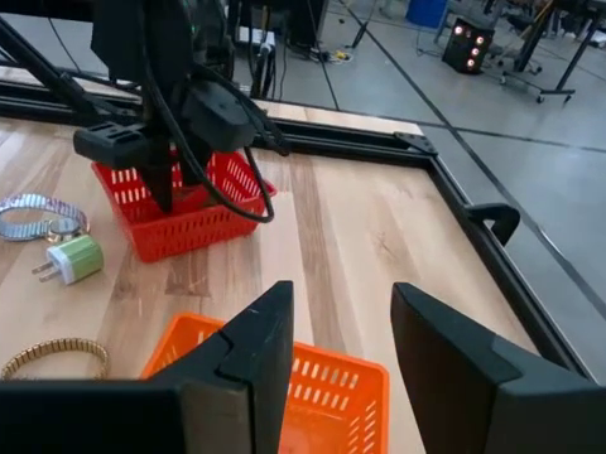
Query: camera view, up or down, to get the fingers pointed at the orange bin at column 336, row 409
Result: down
Query: what's the forward distance to the orange bin at column 336, row 409 from the fingertips along the gripper's pointing direction
(Unit: m)
Result: 0.141
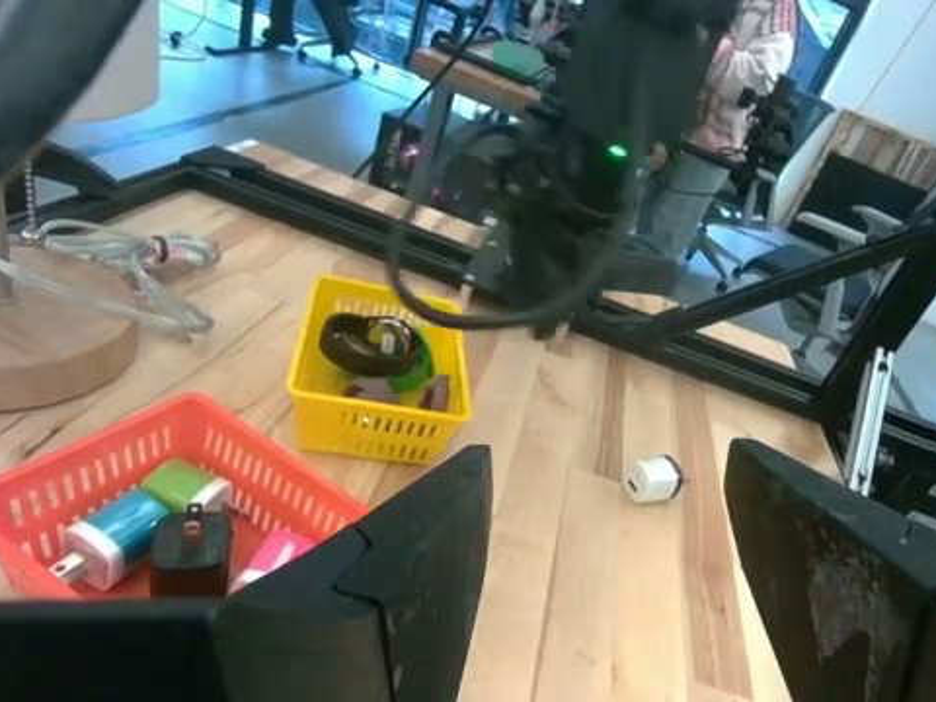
Query: camera view, up or down, to get the fingers pointed at the orange bin at column 30, row 504
Result: down
Query: what's the forward distance to the pink charger at column 279, row 545 from the fingertips along the gripper's pointing direction
(Unit: m)
Result: 0.165
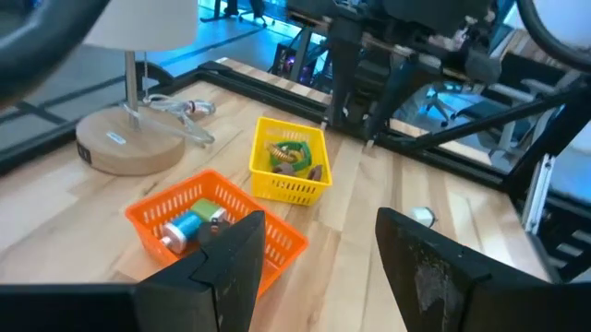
Query: what's the forward distance to the orange bin at column 164, row 206 from the fingertips along the gripper's pointing direction
(Unit: m)
Result: 0.192
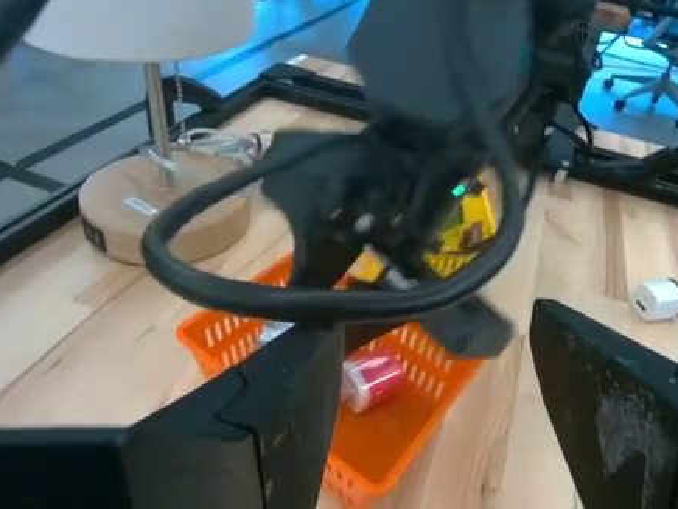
Query: what's the forward distance to the small orange bin at column 380, row 436 from the fingertips along the gripper's pointing direction
(Unit: m)
Result: 0.157
